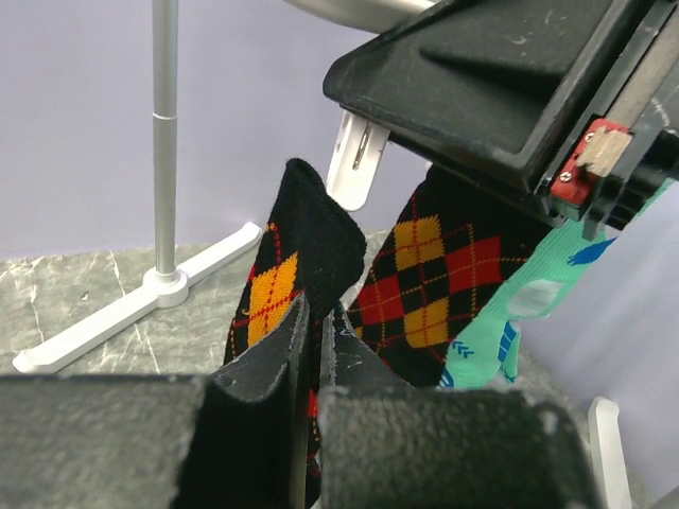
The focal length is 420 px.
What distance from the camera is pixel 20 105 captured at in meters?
0.470

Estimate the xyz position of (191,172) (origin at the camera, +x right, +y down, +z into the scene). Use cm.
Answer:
(-21.3, -12.4, 60.3)

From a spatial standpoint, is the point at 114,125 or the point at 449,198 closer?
the point at 449,198

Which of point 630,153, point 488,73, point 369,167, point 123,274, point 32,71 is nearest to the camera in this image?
point 630,153

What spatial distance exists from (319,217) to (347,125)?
0.106 ft

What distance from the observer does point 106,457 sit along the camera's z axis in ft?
0.099

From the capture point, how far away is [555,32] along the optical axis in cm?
10.0

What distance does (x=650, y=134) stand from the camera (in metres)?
0.078

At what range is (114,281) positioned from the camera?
22.62 inches

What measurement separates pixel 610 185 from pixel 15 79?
581 millimetres

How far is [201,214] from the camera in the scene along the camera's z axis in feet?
2.139

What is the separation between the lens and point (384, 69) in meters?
0.127

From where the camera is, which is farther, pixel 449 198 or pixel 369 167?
pixel 449 198

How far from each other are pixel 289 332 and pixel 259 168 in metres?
0.569

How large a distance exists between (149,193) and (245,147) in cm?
15.4

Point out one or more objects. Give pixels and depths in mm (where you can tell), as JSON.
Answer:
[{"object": "small white plastic clip", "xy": [355, 159], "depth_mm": 141}, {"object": "red-and-orange argyle sock", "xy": [434, 276]}, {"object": "mint-green sock", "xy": [519, 318]}]

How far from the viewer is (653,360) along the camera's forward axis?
51.8 centimetres

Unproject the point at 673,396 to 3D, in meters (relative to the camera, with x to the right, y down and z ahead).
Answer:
(0.410, 0.170, 0.502)
